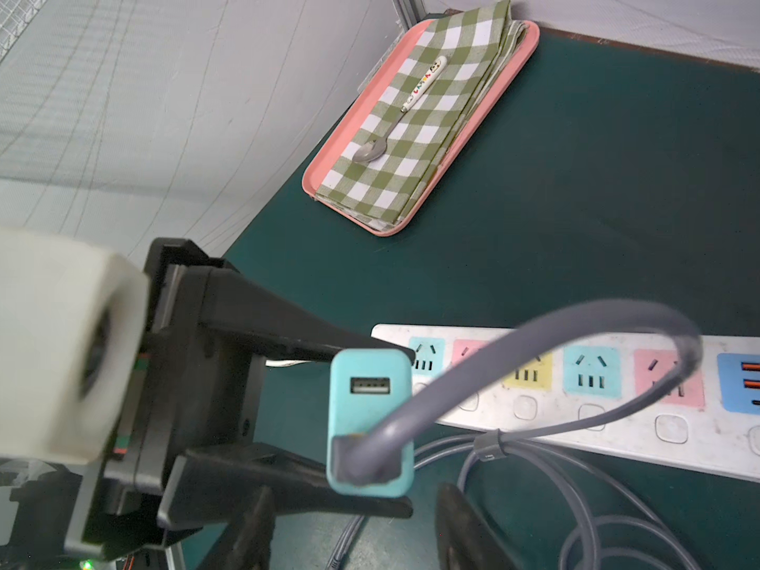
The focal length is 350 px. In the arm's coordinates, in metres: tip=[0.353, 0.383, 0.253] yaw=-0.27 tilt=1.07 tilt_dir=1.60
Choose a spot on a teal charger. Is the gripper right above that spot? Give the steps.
Teal charger: at (369, 374)
Going straight down, the gripper lands at: (494, 524)
Gap right in the picture ≈ 0.007 m (measured parallel to the ground, though from here the point appears left of the landing spot)
Gap up in the picture ≈ 0.033 m
Picture right, in the arm's axes = (cos(yaw), sin(yaw)) = (cos(-0.27), sin(-0.27)) = (0.964, -0.267)
Picture up, in the arm's axes = (-sin(yaw), cos(yaw)) = (0.267, 0.964)
Move = gap right × picture right + gap up × picture up = 0.007 × (0.964, -0.267) + 0.033 × (0.267, 0.964) = (0.016, 0.030) m
Target = tip + move = (0.353, 0.383) + (0.016, 0.030) = (0.369, 0.413) m
Distance to move = √(0.016² + 0.030²) = 0.034 m
Lined up (within 0.02 m)? 0.034 ≥ 0.02, so no
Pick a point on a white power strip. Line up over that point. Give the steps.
White power strip: at (750, 420)
Going straight down, the gripper lands at: (494, 524)
Gap right in the picture ≈ 0.159 m
Gap up in the picture ≈ 0.049 m
Picture right, in the arm's axes = (cos(yaw), sin(yaw)) = (cos(-0.27), sin(-0.27)) = (0.964, -0.267)
Picture up, in the arm's axes = (-sin(yaw), cos(yaw)) = (0.267, 0.964)
Move = gap right × picture right + gap up × picture up = 0.159 × (0.964, -0.267) + 0.049 × (0.267, 0.964) = (0.166, 0.005) m
Target = tip + move = (0.353, 0.383) + (0.166, 0.005) = (0.519, 0.388) m
Distance to move = √(0.166² + 0.005²) = 0.166 m
Already lined up (within 0.02 m)? 0.166 ≥ 0.02, so no
